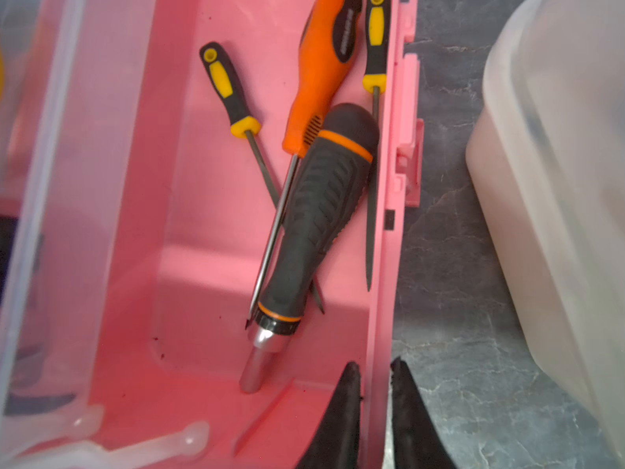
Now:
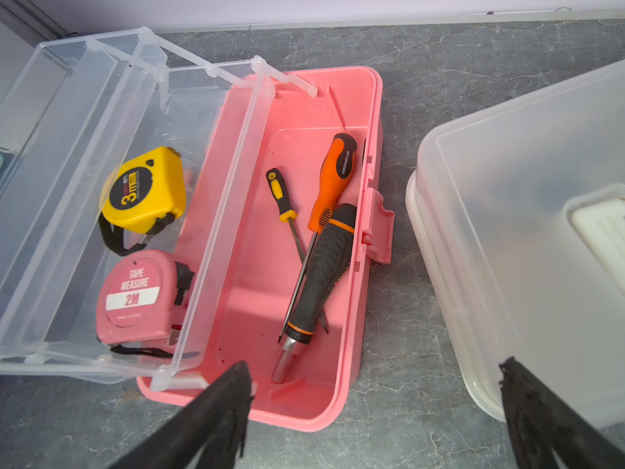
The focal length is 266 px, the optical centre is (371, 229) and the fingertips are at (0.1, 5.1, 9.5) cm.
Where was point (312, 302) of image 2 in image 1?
[297, 273]
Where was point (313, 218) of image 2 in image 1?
[291, 131]
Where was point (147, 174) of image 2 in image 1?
out of view
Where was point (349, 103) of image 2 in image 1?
out of view
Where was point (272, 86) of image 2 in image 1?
out of view
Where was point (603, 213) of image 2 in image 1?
out of view
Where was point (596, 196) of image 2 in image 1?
out of view
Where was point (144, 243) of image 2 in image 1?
out of view
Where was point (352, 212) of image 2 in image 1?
[362, 119]
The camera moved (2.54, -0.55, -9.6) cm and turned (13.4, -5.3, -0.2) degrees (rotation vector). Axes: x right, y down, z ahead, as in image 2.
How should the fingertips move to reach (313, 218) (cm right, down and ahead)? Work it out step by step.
Same point in image 1: (291, 131)
Lens distortion: small, but non-square pixels can throw off triangulation
Depth ≈ 26.1 cm
Right of the camera = (x - centre x) × depth / focal length = (313 - 371) × 26.1 / 266 = -5.7 cm
Down from the camera = (y - centre y) × depth / focal length = (218 - 229) × 26.1 / 266 = -1.1 cm
From the fingertips = (right, down, depth) - fingertips = (-5.7, -1.1, 26.1) - (0.1, 5.1, 9.5) = (-5.8, -6.2, 16.6) cm
Between the fingers? no
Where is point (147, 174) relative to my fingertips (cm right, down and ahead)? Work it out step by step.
Same point in image 1: out of view, so can't triangulate
Depth ≈ 20.4 cm
Right of the camera ≈ -17.3 cm
Down from the camera ≈ -4.0 cm
From the fingertips = (right, down, depth) - fingertips = (-17.3, -4.0, 20.4) - (0.1, 5.1, 9.5) = (-17.4, -9.1, 10.9) cm
Between the fingers? no
